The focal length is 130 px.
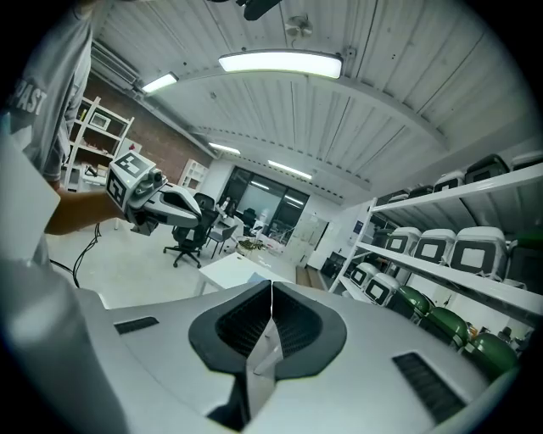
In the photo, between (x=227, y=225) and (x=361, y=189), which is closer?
(x=361, y=189)

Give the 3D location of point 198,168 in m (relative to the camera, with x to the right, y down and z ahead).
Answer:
(-2.969, -2.094, 4.591)

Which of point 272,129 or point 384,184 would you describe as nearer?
point 384,184

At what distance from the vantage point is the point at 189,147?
4.01 metres

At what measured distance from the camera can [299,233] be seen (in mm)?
4233

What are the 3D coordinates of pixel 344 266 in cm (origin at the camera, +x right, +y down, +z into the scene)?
(83.0, 53.5, 131.2)

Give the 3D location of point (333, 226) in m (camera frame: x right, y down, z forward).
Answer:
(2.076, 0.233, 4.096)

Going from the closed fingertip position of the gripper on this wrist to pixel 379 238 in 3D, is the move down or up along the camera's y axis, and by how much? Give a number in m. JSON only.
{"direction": "down", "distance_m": 0.141}

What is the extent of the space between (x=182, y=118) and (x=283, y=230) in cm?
518.3

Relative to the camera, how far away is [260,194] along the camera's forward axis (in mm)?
4904

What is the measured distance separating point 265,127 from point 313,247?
370.9cm

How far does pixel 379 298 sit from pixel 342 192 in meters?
3.73

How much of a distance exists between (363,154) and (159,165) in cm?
548.9

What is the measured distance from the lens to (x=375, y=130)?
1246mm

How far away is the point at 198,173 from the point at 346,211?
5980 millimetres

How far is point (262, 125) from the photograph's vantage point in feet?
7.62

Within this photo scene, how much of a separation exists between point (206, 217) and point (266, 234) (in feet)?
10.86

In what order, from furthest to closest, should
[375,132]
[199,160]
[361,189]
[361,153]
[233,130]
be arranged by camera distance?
[199,160]
[233,130]
[361,189]
[361,153]
[375,132]

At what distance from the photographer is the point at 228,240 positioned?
3.66 metres

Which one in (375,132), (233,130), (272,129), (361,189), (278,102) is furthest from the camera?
(233,130)

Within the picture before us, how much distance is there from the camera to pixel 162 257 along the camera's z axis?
1613 millimetres

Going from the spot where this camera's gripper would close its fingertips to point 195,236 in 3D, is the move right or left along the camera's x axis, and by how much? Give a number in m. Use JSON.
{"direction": "left", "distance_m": 1.100}

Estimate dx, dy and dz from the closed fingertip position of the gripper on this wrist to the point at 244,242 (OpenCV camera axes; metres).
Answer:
(-0.561, 0.437, 2.569)

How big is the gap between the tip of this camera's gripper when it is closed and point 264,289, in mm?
9

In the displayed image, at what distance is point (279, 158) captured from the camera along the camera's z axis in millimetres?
3592

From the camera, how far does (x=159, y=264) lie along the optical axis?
1.46 meters
